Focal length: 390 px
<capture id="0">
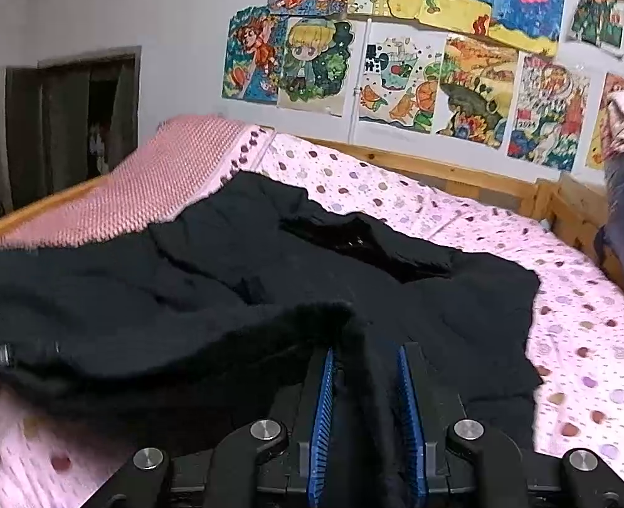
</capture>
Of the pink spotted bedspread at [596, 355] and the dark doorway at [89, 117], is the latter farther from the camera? Yep.
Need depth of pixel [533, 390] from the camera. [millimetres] About 320 millimeters.
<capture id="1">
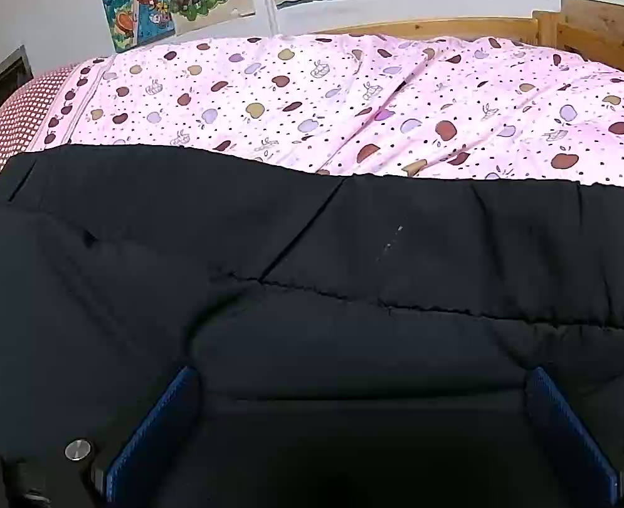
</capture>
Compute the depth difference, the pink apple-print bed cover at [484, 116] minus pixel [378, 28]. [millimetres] About -561 millimeters.
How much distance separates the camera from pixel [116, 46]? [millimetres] About 995 millimeters.
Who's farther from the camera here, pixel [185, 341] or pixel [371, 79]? Pixel [371, 79].
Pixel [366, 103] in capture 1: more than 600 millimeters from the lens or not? Nope.
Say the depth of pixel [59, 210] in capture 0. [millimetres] About 543 millimeters.
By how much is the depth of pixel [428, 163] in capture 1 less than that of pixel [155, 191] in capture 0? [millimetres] 361 millimeters.
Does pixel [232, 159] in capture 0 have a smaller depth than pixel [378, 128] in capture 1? Nope.
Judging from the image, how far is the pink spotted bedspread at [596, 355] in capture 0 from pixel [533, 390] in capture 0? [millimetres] About 126 millimeters.
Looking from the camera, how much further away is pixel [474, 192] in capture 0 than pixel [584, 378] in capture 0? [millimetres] About 880 millimeters.
